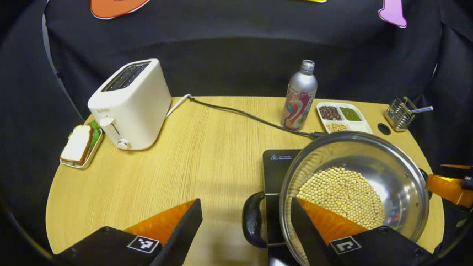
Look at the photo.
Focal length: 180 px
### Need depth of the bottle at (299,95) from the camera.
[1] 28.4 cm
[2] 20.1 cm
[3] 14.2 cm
[1] 28.4 cm

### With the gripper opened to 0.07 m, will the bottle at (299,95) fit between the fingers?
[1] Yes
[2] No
[1] Yes

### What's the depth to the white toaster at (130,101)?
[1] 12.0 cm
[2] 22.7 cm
[2] 22.7 cm

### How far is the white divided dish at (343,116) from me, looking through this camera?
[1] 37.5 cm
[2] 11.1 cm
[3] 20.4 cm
[1] 37.5 cm

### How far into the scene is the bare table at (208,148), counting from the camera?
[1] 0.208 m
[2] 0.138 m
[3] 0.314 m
[3] 0.314 m

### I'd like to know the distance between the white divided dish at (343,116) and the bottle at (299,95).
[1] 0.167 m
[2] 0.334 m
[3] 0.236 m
[1] 0.167 m

